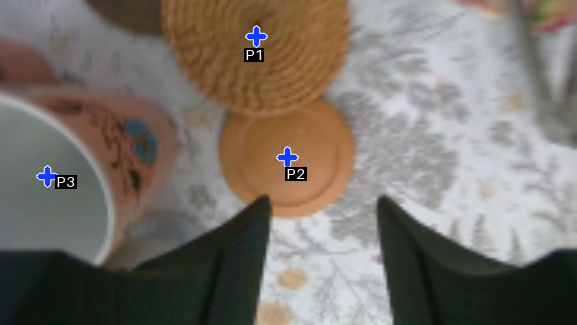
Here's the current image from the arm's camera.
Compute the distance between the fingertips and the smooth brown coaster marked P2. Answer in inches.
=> 3.3
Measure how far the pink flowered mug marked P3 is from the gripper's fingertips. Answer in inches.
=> 5.7
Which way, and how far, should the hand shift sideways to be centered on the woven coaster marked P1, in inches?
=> 1.7 left
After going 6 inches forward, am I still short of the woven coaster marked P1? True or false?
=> False
